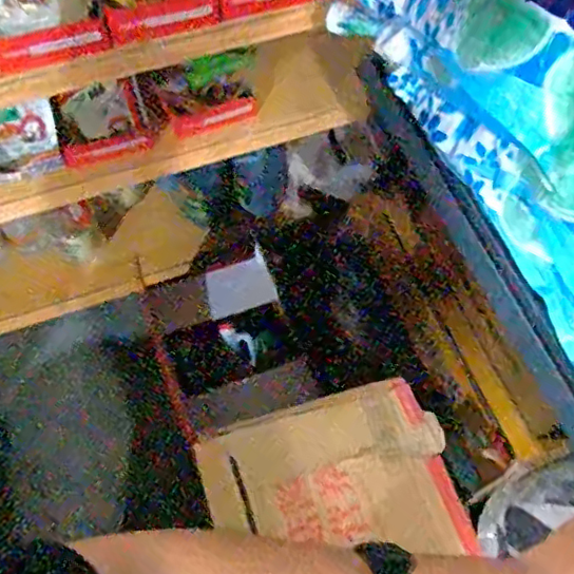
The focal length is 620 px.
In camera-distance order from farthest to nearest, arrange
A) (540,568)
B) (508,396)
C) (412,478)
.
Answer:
(508,396)
(412,478)
(540,568)

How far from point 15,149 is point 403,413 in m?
0.797

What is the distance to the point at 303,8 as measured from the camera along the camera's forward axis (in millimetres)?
925

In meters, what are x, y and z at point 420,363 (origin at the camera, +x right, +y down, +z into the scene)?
(0.180, 0.104, 0.863)

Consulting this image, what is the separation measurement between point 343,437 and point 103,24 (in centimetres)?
61.6

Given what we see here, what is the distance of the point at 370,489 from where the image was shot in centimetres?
65.5

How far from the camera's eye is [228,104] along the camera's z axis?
1.015m

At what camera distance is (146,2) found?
2.698ft

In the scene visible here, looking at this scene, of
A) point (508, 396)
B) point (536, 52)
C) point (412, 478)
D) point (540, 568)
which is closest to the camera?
point (540, 568)

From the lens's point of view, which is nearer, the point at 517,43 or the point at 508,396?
the point at 517,43

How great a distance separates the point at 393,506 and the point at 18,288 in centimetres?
95.3

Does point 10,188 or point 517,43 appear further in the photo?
point 10,188

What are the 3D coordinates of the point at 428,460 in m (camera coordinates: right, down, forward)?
(0.146, 0.180, 0.661)

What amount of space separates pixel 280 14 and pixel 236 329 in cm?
53.7

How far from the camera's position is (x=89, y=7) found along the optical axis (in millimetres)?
796

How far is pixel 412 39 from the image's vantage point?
1.982 feet

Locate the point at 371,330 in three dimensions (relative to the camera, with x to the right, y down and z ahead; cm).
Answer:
(12.5, 6.5, 93.9)

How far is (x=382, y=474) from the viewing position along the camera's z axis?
65.9 cm

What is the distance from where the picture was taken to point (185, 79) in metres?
0.943

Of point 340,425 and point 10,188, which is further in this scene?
point 10,188

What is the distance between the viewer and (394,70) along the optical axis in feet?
2.044

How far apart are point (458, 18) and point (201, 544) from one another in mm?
558

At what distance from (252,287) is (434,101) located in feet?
1.982
